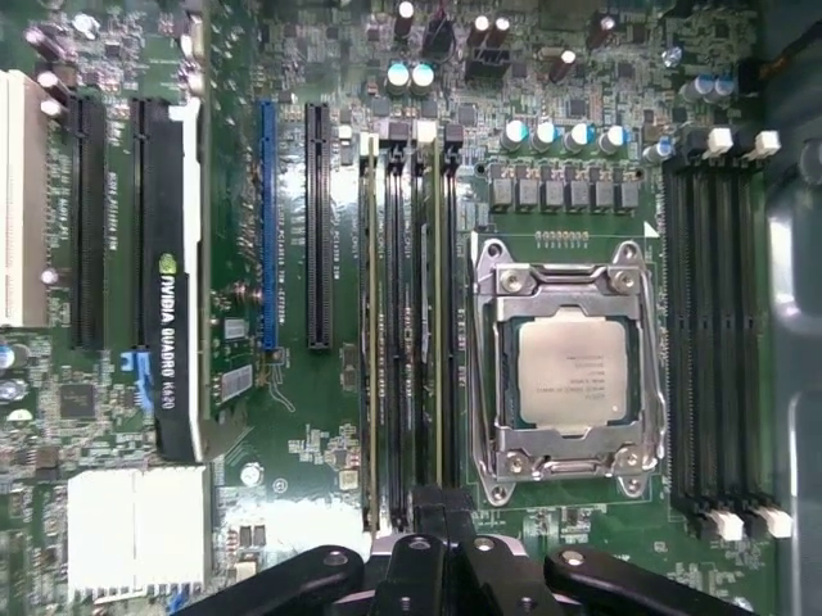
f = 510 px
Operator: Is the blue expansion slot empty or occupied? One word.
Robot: Empty
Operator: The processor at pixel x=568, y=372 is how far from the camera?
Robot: It's about 194 mm away.
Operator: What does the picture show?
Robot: A robot gripper is positioned over a green computer motherboard fitted with a processor, memory sticks and a graphics card.
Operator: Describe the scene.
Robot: A green computer motherboard is seen from above, with a metal-lidded chip in a socket, long memory slots on both sides of it, and expansion slots to the left. A card marked Nvidia Quadro K620 sits in one of the expansion slots, with a pale heatsink below it. Black gripper fingers reach in from the bottom edge.
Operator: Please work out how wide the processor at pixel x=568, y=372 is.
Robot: roughly 44 mm
